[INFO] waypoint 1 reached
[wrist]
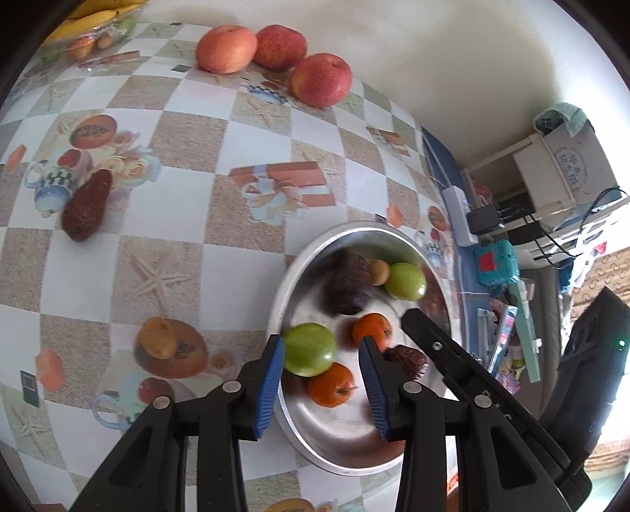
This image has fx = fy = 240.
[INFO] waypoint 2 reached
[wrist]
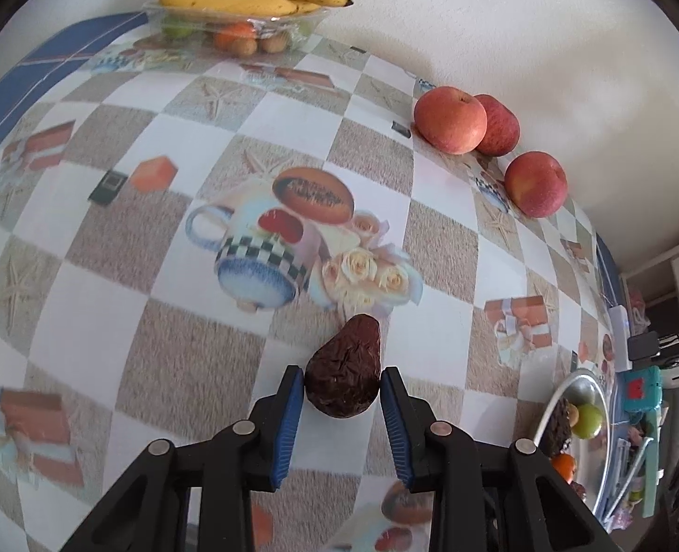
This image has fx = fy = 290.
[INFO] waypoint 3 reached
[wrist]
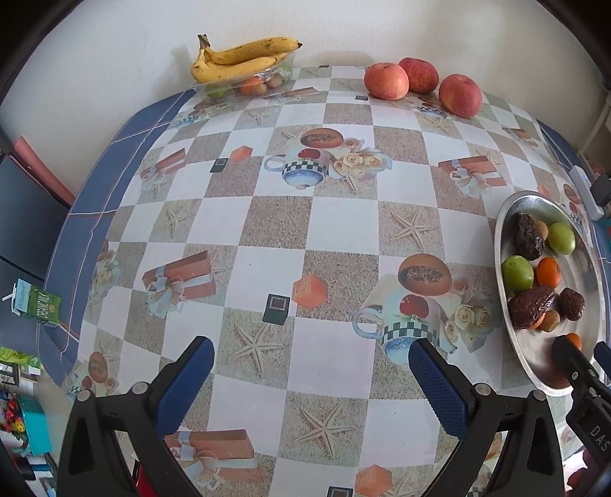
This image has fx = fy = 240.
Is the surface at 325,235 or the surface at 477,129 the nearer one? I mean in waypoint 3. The surface at 325,235.
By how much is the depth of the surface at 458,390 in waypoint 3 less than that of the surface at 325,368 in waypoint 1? 9.3 cm.
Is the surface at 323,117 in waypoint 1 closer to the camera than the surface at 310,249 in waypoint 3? No.
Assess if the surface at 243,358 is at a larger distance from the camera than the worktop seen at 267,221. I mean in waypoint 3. No.
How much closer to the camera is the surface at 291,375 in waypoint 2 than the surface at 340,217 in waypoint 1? 12.4 cm.
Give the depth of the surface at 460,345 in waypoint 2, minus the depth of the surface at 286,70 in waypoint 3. -13.3 cm.
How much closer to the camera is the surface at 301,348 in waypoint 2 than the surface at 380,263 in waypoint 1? 7.9 cm.
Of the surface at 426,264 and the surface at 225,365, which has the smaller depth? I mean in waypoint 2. The surface at 225,365.
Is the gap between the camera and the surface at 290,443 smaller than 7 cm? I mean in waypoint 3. No.
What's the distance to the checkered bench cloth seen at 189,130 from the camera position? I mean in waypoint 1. 16.0 cm.
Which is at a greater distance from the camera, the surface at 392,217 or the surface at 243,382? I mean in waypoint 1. The surface at 392,217.
